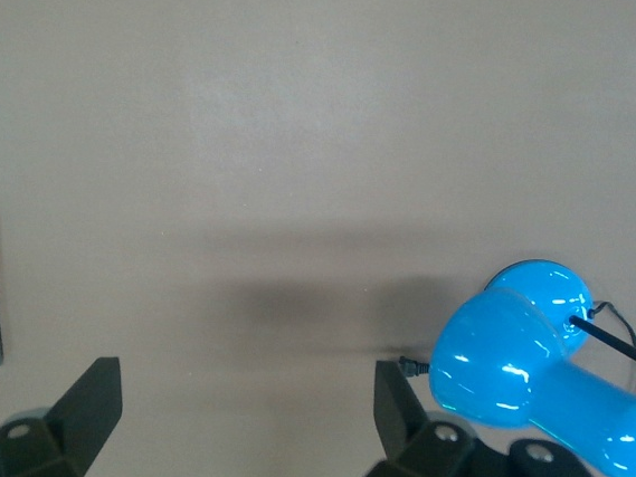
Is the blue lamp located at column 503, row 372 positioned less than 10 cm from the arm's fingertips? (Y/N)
N
